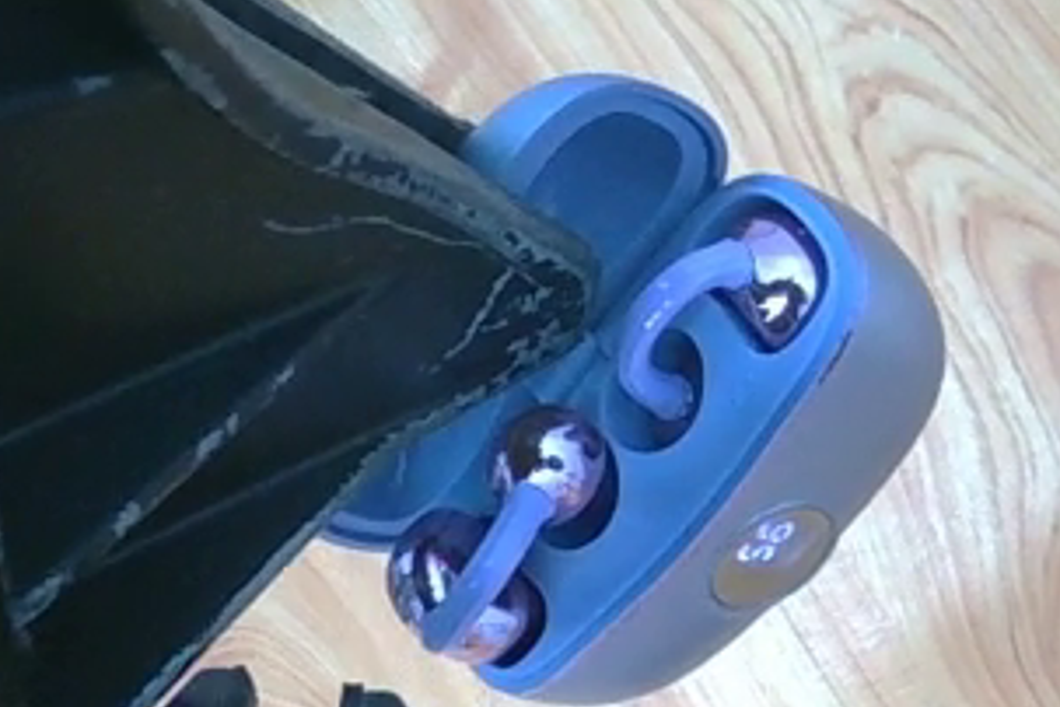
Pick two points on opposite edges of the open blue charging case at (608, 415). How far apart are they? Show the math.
Real size ≈ 5.8 cm
Opposite edges: (450, 655), (766, 176)
Size in the image = √((766 − 450)² + (655 − 176)²) = 574 px
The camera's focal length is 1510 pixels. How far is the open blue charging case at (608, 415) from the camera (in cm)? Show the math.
Distance = focal length × real size ÷ size in the image = 1510 × 5.8 ÷ 574 = 15.3 cm
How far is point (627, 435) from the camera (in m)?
0.15
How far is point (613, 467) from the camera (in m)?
0.16
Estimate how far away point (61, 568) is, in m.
0.11
